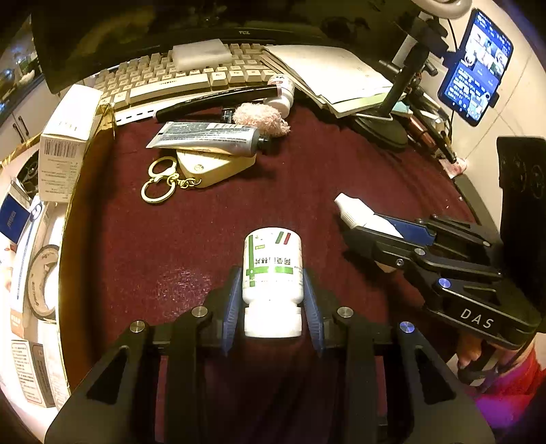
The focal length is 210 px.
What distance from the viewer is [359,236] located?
12.4 centimetres

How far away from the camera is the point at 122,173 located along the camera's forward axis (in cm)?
15.4

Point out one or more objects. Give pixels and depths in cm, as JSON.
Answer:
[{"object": "keyboard", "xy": [178, 81], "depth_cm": 20.1}, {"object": "grey tube", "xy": [208, 134], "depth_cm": 14.4}, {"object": "maroon cloth", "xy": [211, 218], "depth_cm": 14.7}, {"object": "white pill bottle", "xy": [272, 273], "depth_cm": 10.0}, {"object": "cream key fob", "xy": [211, 168], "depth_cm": 14.8}, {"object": "pink fuzzy toy", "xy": [260, 118], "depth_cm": 16.3}]

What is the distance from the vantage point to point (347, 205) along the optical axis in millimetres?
138

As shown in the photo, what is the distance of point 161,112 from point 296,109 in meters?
0.162

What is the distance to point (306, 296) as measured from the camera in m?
0.097

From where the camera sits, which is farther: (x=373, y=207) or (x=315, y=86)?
(x=315, y=86)

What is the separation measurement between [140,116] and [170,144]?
0.108 metres

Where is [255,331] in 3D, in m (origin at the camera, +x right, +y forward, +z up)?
(-0.007, 0.090, -0.052)

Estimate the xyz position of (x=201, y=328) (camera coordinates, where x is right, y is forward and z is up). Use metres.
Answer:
(-0.027, 0.071, -0.041)

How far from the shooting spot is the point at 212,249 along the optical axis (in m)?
0.136

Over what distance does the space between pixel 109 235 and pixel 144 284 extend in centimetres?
5.2

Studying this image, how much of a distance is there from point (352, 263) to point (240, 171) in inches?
4.56

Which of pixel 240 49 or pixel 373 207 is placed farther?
pixel 240 49

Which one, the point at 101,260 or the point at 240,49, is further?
the point at 240,49

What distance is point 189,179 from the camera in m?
0.149

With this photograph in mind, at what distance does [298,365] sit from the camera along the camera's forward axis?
0.105 meters

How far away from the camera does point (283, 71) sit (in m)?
0.230
